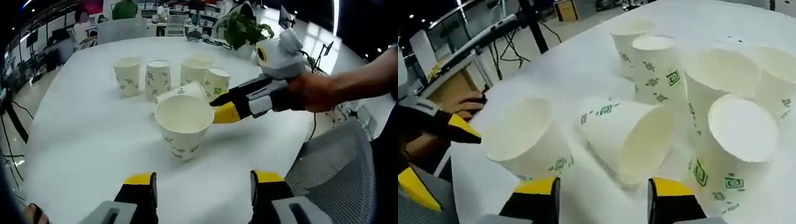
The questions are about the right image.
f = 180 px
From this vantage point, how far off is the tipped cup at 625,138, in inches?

4.9 in.

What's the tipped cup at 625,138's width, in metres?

0.065 m.

